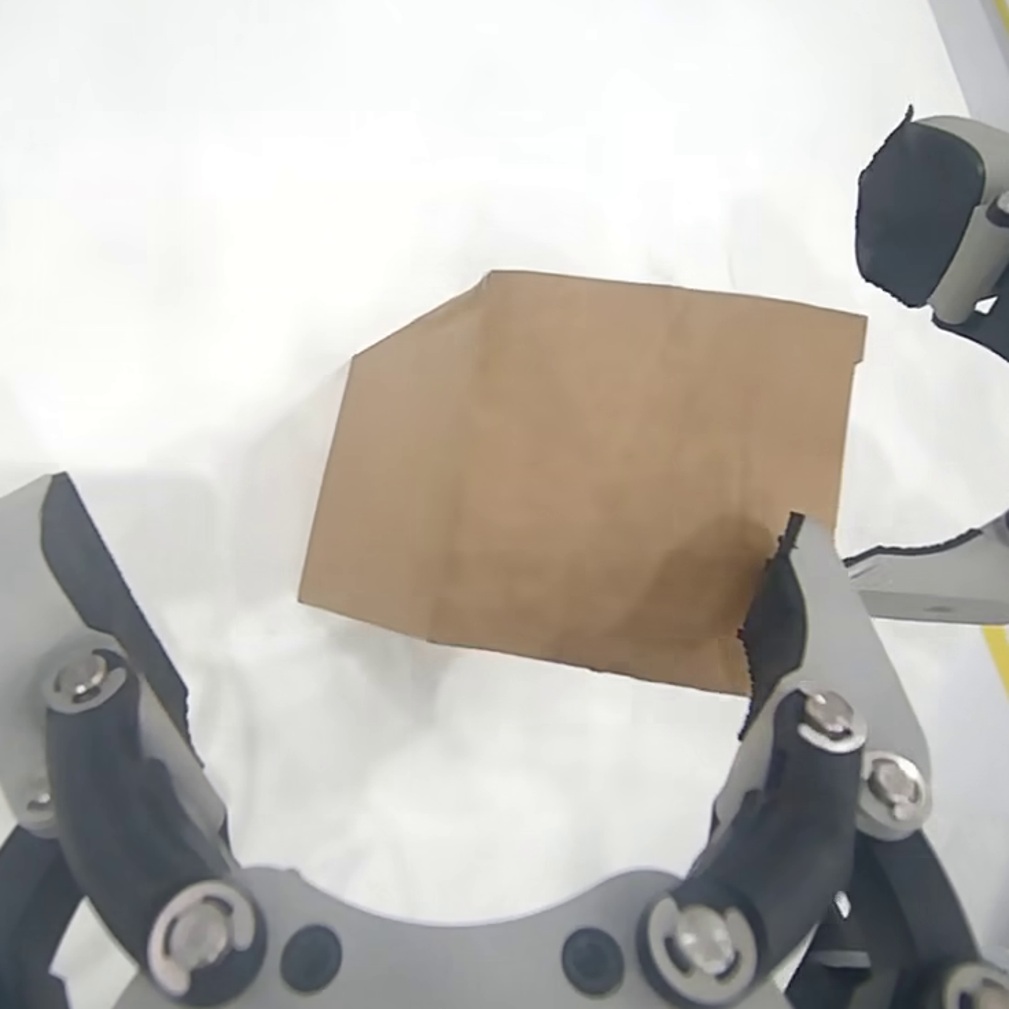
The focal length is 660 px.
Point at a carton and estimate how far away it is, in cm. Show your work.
Position in the image: (581, 475)
Edge pixels: (549, 659), (616, 282)
Apparent size = √((616 - 549)² + (659 - 282)²) = 383 px
True size ≈ 7.3 cm
Depth = focal length × true size / apparent size = 660 × 7.3 / 383 = 12.6 cm
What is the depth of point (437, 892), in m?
0.214
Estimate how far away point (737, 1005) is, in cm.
5.4
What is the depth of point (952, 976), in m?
0.061
